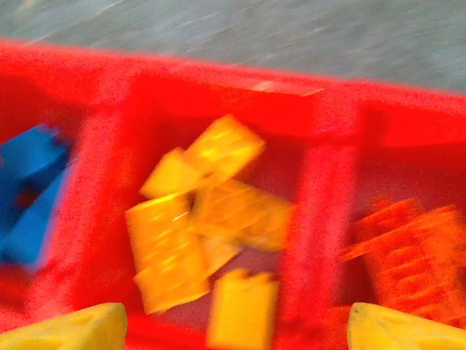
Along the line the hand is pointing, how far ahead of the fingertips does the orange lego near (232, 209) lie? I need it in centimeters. The forward offset of the orange lego near (232, 209) from the gripper's fingertips along the gripper's pointing direction is 10.9 cm.
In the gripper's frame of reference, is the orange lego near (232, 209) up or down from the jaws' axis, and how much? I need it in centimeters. For the arm to point straight at the orange lego near (232, 209), its up/down shift in the gripper's frame is 2.3 cm down.
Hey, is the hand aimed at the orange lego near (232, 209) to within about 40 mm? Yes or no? Yes
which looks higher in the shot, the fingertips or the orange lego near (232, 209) The orange lego near (232, 209) is higher in the shot.
